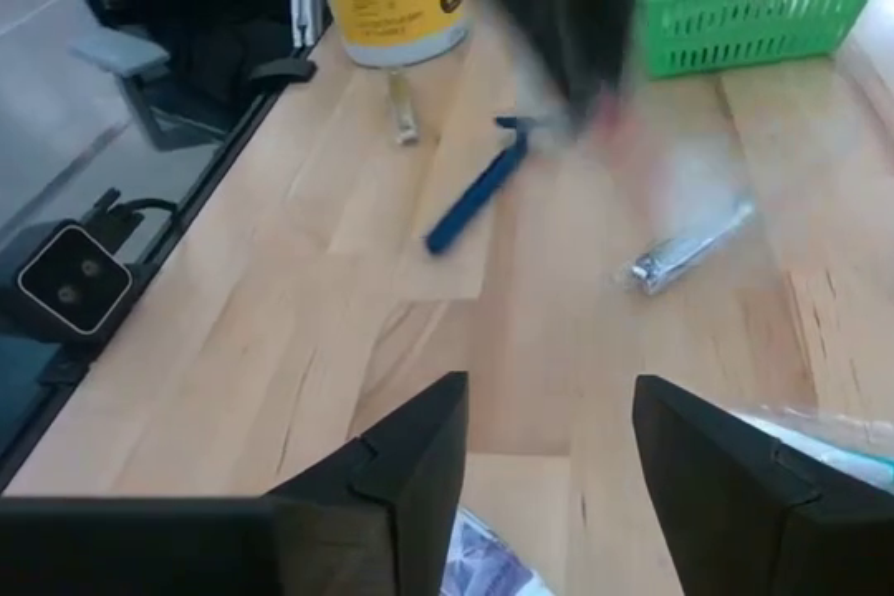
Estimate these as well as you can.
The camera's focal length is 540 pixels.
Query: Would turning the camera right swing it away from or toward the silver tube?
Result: Toward
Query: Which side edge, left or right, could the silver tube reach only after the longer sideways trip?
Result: Left
